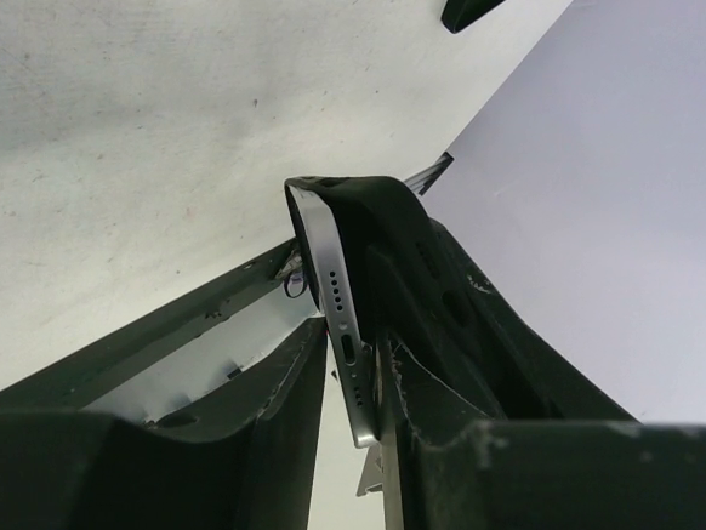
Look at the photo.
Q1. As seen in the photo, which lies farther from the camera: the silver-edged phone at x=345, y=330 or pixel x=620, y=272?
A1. pixel x=620, y=272

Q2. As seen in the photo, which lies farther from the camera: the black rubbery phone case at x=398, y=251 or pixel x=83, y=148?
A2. pixel x=83, y=148

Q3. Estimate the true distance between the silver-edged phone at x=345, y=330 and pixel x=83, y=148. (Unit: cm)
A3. 13.3 centimetres

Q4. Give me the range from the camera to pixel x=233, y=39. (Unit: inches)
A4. 8.0 inches

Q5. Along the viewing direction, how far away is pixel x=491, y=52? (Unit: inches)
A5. 19.5 inches

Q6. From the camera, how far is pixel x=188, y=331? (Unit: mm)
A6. 493 millimetres

